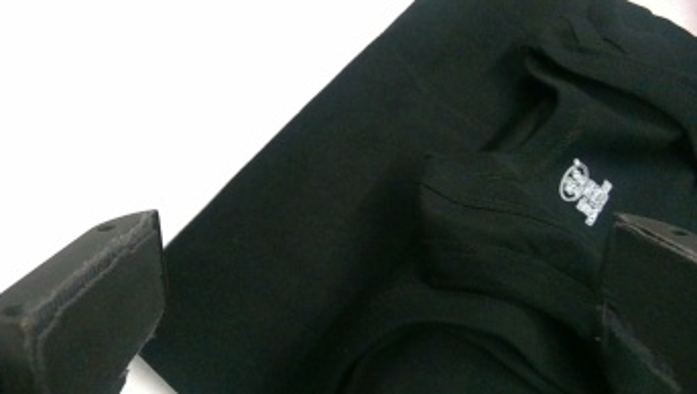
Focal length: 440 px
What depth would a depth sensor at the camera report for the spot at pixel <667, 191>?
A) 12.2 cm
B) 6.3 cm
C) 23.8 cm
C) 23.8 cm
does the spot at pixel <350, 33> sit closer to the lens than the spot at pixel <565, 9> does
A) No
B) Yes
B) Yes
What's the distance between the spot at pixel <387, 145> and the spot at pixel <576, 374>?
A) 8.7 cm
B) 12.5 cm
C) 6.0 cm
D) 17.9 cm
B) 12.5 cm
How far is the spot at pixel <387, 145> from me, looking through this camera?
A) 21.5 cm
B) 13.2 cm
A) 21.5 cm
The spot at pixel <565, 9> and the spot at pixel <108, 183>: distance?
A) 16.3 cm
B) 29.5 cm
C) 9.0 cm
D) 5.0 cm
B) 29.5 cm
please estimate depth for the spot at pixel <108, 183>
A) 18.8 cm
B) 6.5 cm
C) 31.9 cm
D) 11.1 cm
A) 18.8 cm
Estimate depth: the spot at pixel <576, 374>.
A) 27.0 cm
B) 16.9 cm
B) 16.9 cm
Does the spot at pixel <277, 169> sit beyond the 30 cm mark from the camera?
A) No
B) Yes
A) No
